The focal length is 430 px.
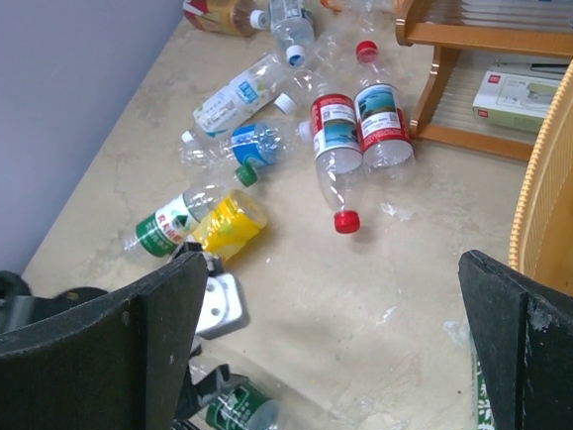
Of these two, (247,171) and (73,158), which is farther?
(73,158)

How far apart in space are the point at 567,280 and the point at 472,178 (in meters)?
0.16

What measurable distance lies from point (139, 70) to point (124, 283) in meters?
0.48

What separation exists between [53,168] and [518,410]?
0.94 metres

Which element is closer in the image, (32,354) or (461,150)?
(32,354)

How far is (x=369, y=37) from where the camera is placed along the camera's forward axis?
26.48 inches

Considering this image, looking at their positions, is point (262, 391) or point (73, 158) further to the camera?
point (73, 158)

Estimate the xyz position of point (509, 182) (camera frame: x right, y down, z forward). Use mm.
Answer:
(267, -39, 485)

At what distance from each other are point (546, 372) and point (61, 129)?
942 millimetres

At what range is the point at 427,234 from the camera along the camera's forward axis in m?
0.51

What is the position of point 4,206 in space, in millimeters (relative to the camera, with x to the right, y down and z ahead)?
(-508, -16, 832)

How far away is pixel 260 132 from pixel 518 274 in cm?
54.4

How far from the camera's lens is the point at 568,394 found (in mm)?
75

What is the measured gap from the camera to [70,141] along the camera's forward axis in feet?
2.91

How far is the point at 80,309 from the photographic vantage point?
99 mm

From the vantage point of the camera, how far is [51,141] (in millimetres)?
861

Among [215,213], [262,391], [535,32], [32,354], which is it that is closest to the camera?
[32,354]

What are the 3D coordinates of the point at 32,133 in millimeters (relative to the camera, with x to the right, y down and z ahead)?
(-460, -149, 829)

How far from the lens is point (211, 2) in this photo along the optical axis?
0.79 metres

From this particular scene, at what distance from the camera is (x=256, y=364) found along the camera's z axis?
0.56m

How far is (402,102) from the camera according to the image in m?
0.60

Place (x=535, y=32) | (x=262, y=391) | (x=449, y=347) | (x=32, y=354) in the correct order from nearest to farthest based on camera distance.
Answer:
(x=32, y=354), (x=535, y=32), (x=449, y=347), (x=262, y=391)

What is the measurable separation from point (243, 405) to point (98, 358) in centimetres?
43.3
